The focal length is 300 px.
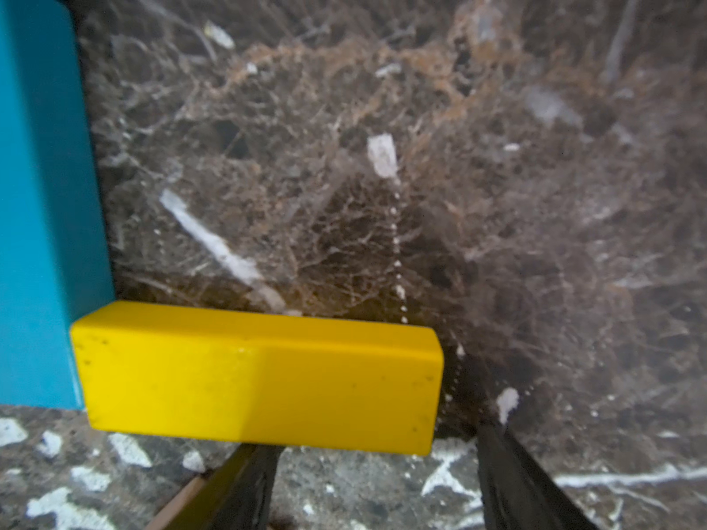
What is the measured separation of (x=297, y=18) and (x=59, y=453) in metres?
0.14

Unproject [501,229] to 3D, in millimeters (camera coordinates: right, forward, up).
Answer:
(40, 77, 9)

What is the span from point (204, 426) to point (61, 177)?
63 millimetres

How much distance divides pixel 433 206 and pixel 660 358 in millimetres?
82

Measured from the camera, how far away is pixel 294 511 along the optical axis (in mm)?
107

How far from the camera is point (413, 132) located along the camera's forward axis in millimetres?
72

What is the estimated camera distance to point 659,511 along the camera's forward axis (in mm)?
97

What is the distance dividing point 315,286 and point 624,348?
0.09 meters

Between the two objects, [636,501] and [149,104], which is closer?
[149,104]

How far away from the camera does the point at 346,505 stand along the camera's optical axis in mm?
104

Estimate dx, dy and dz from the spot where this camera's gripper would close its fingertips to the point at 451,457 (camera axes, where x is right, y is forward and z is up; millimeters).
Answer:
(25, 2, -9)

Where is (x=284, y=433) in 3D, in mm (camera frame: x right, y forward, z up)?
(-17, 76, -39)

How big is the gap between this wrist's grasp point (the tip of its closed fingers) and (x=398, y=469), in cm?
1.6

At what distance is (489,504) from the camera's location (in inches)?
3.18

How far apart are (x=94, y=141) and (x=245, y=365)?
6.4 centimetres

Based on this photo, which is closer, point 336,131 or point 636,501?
point 336,131

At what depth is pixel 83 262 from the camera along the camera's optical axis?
7.8 centimetres

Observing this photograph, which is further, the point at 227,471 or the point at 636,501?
the point at 636,501

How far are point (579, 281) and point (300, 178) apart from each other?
0.08 m

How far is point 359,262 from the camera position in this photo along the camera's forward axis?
82 mm

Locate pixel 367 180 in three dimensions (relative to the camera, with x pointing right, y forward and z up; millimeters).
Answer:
(4, 76, 20)

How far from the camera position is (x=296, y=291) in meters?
0.09

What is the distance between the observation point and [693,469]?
9.2 cm

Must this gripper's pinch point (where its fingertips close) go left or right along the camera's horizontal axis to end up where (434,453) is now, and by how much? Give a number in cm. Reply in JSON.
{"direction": "right", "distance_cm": 1.9}

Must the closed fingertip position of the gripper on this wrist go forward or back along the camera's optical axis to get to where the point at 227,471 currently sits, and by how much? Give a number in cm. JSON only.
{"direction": "back", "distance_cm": 2.1}
